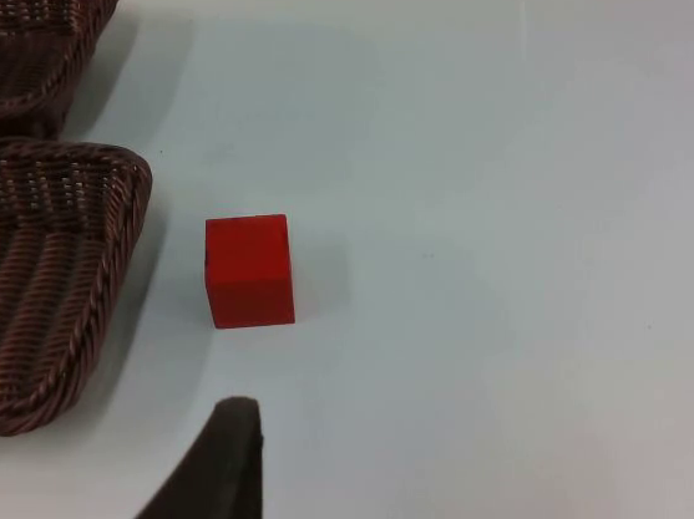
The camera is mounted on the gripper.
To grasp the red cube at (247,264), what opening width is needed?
Somewhere near 4.8 centimetres.
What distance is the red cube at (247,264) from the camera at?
I'd say 43.6 centimetres.
